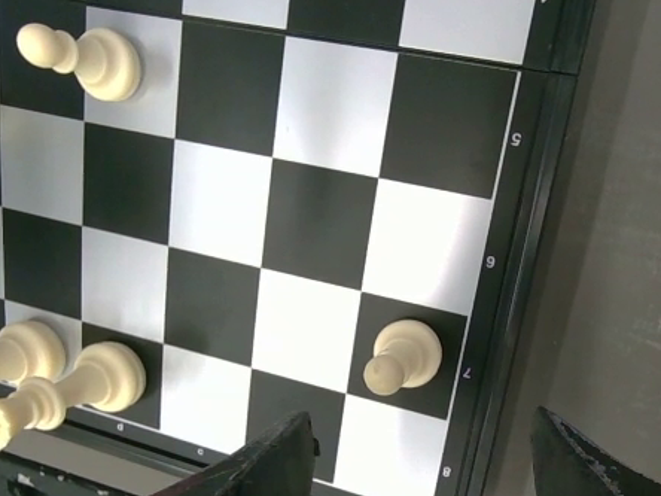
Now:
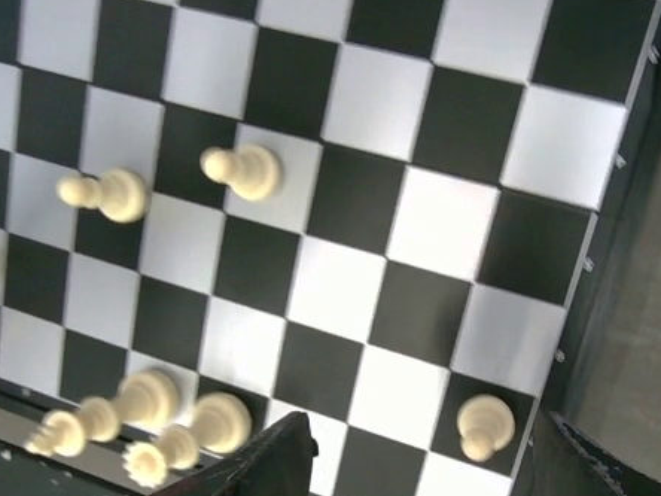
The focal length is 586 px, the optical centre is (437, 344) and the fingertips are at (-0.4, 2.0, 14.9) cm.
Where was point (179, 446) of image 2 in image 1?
[37, 402]
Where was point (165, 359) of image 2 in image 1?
[44, 308]
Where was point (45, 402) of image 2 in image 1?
out of view
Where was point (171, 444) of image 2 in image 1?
[27, 400]
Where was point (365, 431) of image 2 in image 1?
[272, 374]
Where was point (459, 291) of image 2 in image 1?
[363, 192]
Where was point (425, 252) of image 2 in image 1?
[317, 147]
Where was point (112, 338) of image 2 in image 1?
out of view
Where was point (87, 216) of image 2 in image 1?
out of view
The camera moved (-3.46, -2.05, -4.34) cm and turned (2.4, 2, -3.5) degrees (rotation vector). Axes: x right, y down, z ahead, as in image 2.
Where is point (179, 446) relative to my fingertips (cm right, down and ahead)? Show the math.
Same point in image 1: (37, 402)
Lens distortion: small
Corrected for the turn = (37, 402) rotated by (-2.4, -2, 3.5) degrees = (1, 403)
Parallax in x = 1 - 179 = -178 px
Pixels from centre = 1 - 437 = -436 px
Depth = (focal length · move right - pixels from centre · move ahead) / parallax = (586 · (-3.46) - (-436) · (-4.34)) / (-178) = (-2027.56 - 1892.24) / (-178) = -3919.8 / (-178) = 22.0 cm
Right of the camera = (x - centre x) · depth / focal length = (179 - 437) · 22.0 / 586 = -9.7 cm
Down from the camera = (y - centre y) · depth / focal length = (446 - 344) · 22.0 / 586 = 3.8 cm
From the fingertips = (right, down, depth) - fingertips = (-9.7, 3.8, 22.0) - (-0.4, 2.0, 14.9) = (-9.3, 1.8, 7.1) cm
Between the fingers? no
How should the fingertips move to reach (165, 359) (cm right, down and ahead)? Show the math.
Same point in image 1: (44, 308)
Lens distortion: small
Corrected for the turn = (44, 308) rotated by (-2.4, -2, 3.5) degrees = (17, 307)
Parallax in x = 17 - 165 = -148 px
Pixels from centre = 17 - 437 = -420 px
Depth = (focal length · move right - pixels from centre · move ahead) / parallax = (586 · (-3.46) - (-420) · (-4.34)) / (-148) = (-2027.56 - 1822.8) / (-148) = -3850.36 / (-148) = 26.0 cm
Right of the camera = (x - centre x) · depth / focal length = (165 - 437) · 26.0 / 586 = -12.1 cm
Down from the camera = (y - centre y) · depth / focal length = (359 - 344) · 26.0 / 586 = 0.7 cm
From the fingertips = (right, down, depth) - fingertips = (-12.1, 0.7, 26.0) - (-0.4, 2.0, 14.9) = (-11.7, -1.3, 11.1) cm
Between the fingers? no
